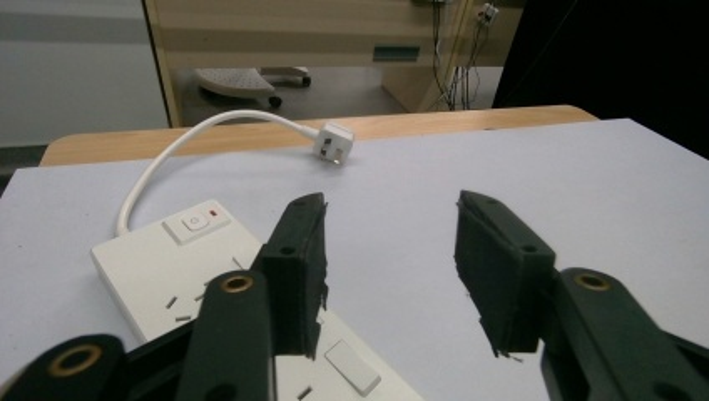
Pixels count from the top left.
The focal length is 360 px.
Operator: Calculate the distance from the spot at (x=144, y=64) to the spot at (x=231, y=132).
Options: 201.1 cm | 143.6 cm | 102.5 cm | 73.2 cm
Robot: 102.5 cm
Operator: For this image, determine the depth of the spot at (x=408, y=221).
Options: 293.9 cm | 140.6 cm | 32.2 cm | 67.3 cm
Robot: 32.2 cm
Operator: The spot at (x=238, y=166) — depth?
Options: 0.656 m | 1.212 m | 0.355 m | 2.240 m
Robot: 0.355 m
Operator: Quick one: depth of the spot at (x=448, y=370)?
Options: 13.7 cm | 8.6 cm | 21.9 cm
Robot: 21.9 cm
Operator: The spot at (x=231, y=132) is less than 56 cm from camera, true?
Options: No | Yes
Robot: Yes
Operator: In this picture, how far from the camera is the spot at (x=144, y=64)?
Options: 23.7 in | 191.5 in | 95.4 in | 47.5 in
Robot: 47.5 in
